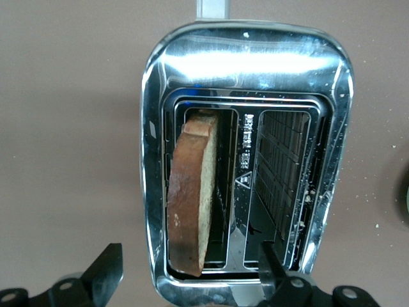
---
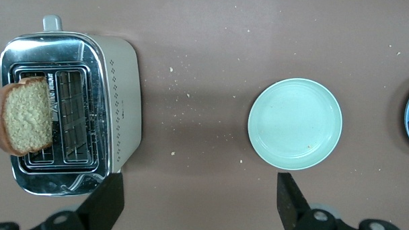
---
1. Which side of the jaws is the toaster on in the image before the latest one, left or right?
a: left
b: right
b
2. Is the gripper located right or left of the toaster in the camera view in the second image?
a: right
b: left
a
